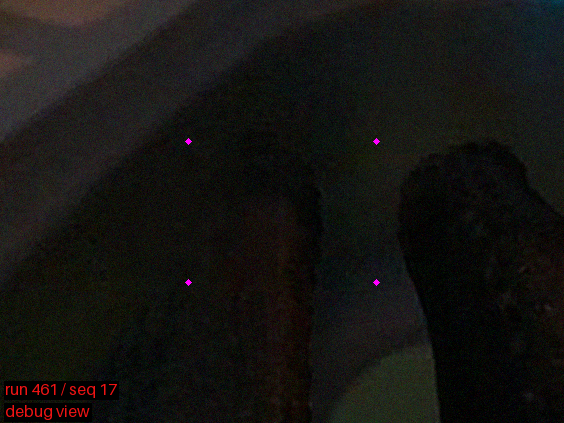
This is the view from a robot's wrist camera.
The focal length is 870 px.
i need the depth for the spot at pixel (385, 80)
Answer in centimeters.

Approx. 36.2 cm.

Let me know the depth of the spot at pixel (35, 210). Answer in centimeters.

Approx. 23.5 cm.

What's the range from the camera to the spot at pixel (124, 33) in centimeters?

Approx. 33.3 cm.

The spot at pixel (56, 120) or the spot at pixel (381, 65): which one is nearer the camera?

The spot at pixel (56, 120).

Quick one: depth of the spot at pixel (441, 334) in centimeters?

Approx. 8.1 cm.

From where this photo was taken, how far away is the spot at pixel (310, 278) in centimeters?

Approx. 7.8 cm.

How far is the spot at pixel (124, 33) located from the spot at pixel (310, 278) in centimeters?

Approx. 27.4 cm.

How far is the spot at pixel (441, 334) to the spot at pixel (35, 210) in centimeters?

Approx. 17.5 cm.

